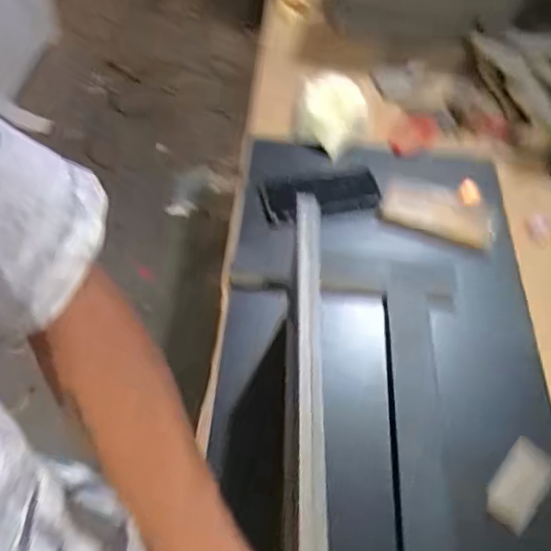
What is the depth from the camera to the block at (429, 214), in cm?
80.0
